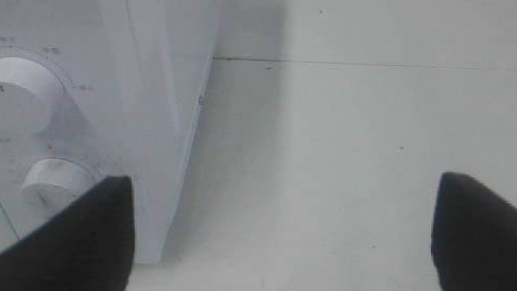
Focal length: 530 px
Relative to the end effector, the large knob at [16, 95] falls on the left.
